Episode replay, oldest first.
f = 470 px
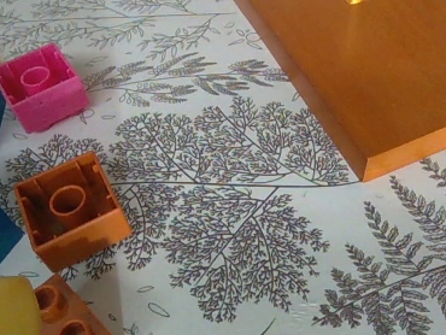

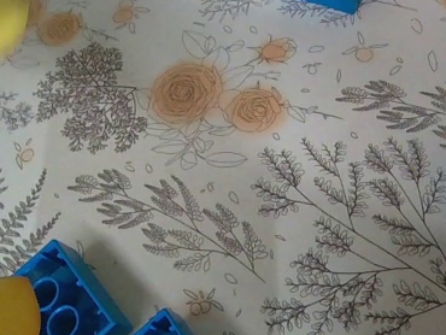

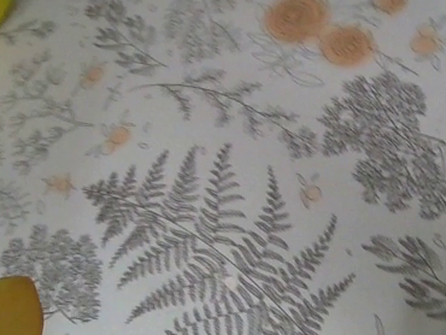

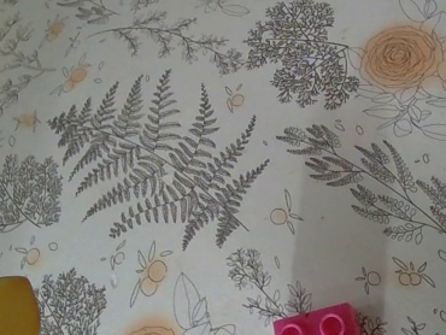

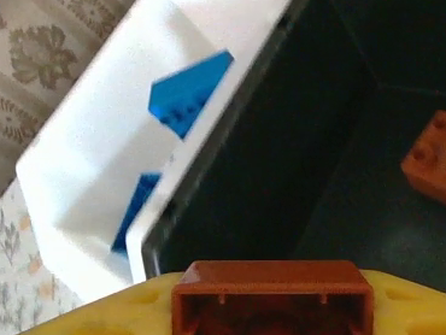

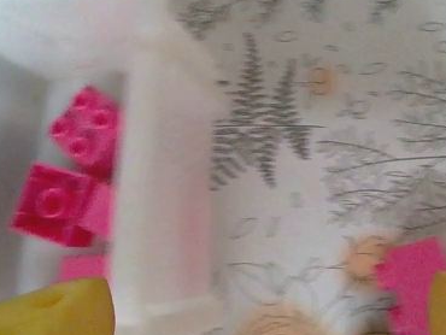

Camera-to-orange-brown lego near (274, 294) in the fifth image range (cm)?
8.1 cm.

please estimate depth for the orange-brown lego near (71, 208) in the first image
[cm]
18.8 cm.

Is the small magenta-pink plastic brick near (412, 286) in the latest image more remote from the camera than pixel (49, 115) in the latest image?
No.

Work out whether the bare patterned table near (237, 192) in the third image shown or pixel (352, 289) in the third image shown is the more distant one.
The bare patterned table near (237, 192) in the third image shown.

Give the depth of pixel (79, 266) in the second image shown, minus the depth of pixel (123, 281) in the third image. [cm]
-4.0 cm.

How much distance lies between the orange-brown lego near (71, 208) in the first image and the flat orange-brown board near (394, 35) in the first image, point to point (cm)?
17.2 cm.

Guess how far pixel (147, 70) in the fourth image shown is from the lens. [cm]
30.1 cm.

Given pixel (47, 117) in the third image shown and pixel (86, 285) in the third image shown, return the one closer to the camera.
Pixel (86, 285) in the third image shown.

